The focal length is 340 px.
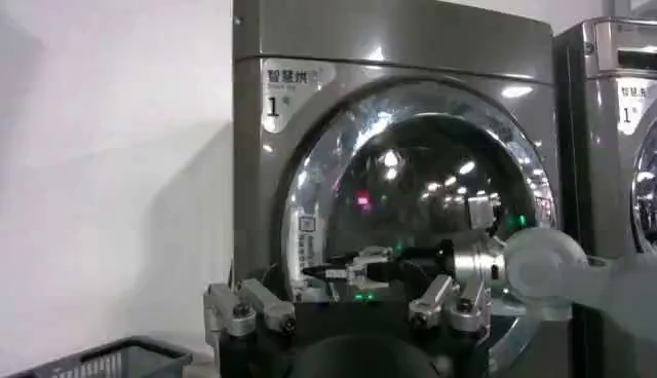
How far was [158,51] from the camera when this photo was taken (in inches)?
48.78

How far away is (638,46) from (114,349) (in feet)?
5.280

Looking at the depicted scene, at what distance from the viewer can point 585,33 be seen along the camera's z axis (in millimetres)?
778

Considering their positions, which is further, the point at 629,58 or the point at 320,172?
the point at 629,58

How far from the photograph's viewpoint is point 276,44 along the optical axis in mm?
562

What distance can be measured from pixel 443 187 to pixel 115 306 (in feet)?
3.725

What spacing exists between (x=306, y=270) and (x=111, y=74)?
111.8 cm

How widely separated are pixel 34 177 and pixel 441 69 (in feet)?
4.166

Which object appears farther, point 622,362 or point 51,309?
point 51,309

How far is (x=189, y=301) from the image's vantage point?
1.214 m

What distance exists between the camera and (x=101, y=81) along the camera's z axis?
46.22 inches

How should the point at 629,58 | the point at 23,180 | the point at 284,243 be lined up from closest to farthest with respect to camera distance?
1. the point at 284,243
2. the point at 629,58
3. the point at 23,180

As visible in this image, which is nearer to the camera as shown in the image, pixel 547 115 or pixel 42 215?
pixel 547 115

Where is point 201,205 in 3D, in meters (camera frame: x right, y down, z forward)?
(-0.470, 0.046, 1.245)

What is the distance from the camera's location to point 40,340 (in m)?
1.068

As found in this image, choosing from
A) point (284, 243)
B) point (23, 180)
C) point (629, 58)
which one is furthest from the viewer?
point (23, 180)

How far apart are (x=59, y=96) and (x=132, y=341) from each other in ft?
2.786

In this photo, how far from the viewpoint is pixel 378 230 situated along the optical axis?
2.052 feet

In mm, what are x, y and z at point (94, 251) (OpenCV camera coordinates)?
(-789, 194, 1131)

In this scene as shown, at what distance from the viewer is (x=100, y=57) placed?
1.180 metres

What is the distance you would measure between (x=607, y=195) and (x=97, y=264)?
1464mm

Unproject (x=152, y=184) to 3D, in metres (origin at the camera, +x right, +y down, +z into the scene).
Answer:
(-0.630, -0.032, 1.201)

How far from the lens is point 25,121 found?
1.096 m
